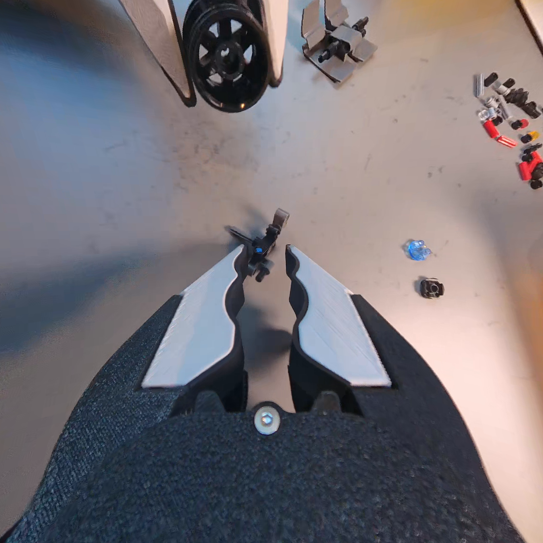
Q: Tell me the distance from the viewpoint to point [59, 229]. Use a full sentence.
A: The camera is separated from point [59, 229] by 0.14 m.
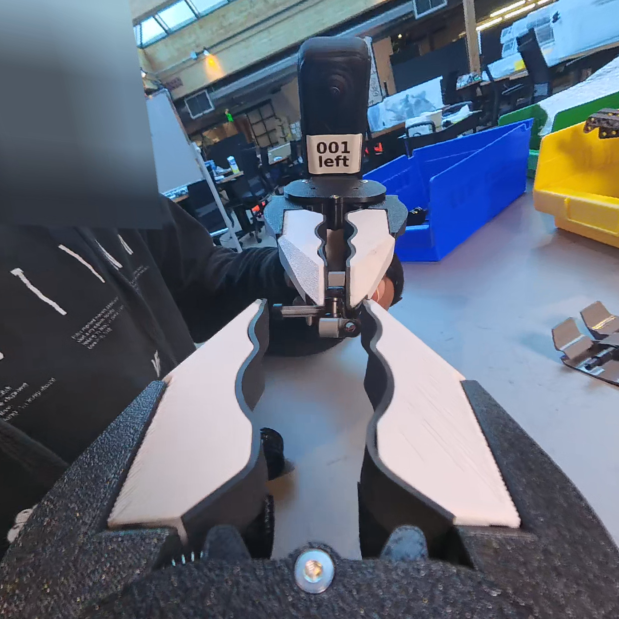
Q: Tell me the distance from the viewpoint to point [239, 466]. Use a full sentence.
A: The camera is separated from point [239, 466] by 0.07 m.
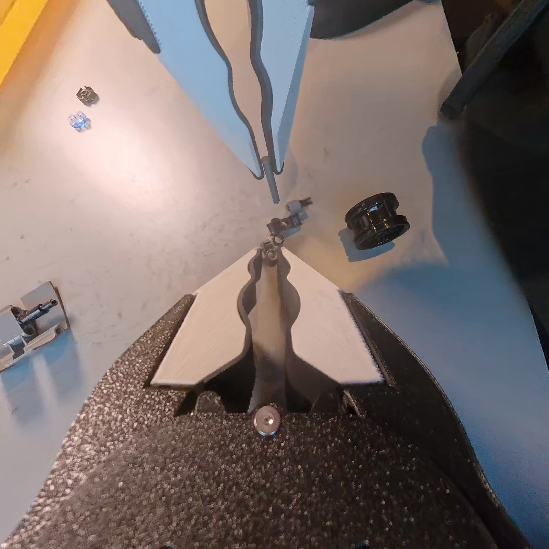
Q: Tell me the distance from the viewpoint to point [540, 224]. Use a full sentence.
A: The camera is separated from point [540, 224] by 0.11 m.
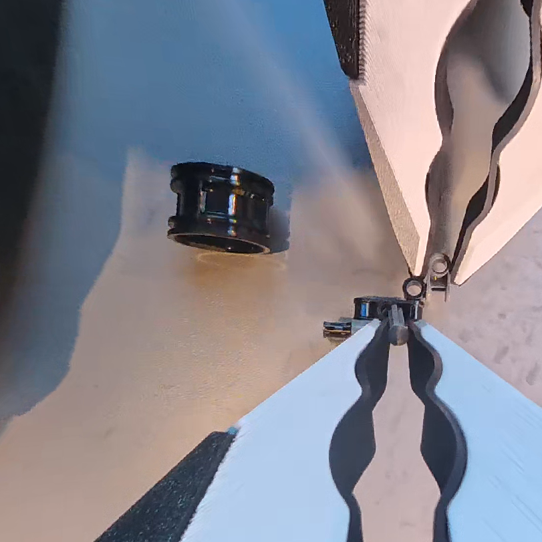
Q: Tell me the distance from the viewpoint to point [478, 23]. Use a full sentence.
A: The camera is separated from point [478, 23] by 0.19 m.
